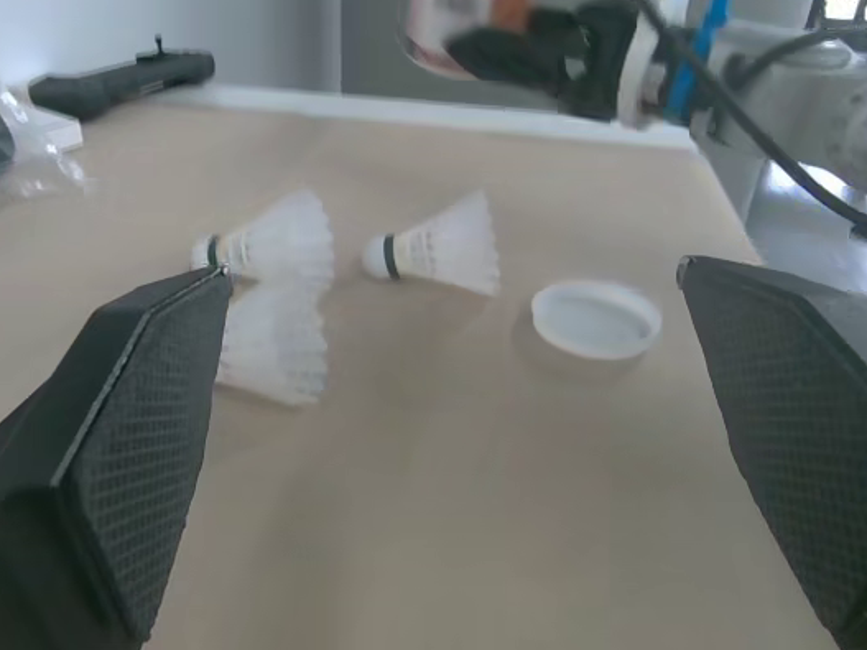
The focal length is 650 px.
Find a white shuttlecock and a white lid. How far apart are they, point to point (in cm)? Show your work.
White shuttlecock: pixel (449, 249), depth ≈ 36.7 cm
White lid: pixel (602, 321), depth ≈ 34.8 cm
Gap in the image plane ≈ 9.0 cm
Depth gap = 36.7 - 34.8 = 1.9 cm
Total distance = √(gap in the image plane² + depth gap²) = √(9.0² + 1.9²) = 9.2 cm
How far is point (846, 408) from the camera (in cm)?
6.4
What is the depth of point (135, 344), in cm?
6.8
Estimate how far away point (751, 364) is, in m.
0.081
